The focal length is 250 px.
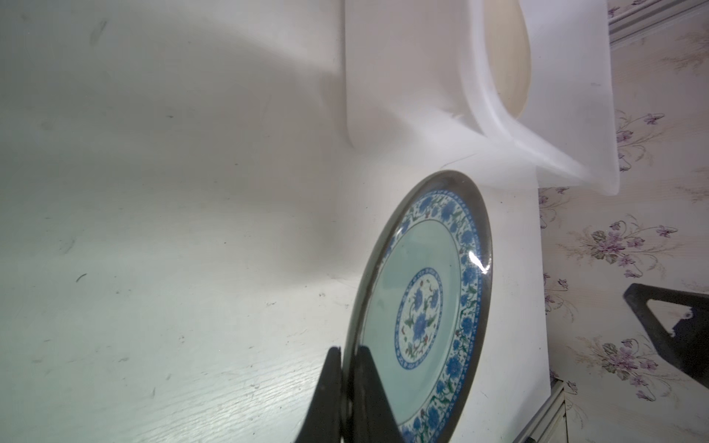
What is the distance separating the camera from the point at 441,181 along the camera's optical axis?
0.129 meters

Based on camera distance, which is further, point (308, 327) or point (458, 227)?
point (308, 327)

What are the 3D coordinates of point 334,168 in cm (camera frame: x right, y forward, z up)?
(-1.4, 23.9, 4.4)

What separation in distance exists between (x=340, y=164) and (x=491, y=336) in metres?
0.377

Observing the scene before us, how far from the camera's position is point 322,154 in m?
0.232

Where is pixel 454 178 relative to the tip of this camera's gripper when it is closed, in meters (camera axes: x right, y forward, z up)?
(0.057, 0.039, 0.071)

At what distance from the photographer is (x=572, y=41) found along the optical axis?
0.405 metres

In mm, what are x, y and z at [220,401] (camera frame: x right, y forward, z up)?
(-91, 176, -121)

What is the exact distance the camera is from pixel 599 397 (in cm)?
56.6

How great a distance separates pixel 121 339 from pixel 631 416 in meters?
0.891

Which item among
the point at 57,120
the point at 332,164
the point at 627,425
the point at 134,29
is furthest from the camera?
the point at 627,425

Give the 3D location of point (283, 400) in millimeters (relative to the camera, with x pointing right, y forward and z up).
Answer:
(-53, 201, -138)

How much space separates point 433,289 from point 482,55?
122 millimetres

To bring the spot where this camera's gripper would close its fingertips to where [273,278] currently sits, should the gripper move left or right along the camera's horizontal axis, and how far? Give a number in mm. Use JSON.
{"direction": "left", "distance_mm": 60}

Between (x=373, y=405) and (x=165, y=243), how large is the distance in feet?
0.527

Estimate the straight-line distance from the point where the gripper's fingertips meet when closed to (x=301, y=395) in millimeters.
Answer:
151

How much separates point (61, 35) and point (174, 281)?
0.473ft

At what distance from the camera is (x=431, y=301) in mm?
157

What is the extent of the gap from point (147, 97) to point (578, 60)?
574mm

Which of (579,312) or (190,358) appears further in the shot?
(579,312)

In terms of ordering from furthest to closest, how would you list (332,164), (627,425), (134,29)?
(627,425)
(332,164)
(134,29)

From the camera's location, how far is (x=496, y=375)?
0.415 metres

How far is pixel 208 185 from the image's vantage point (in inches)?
6.93

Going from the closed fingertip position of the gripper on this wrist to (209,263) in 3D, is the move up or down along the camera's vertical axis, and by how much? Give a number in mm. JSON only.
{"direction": "up", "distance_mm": 22}

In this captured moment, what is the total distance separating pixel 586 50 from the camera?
391mm

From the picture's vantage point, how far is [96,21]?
0.481 feet

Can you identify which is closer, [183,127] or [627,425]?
[183,127]
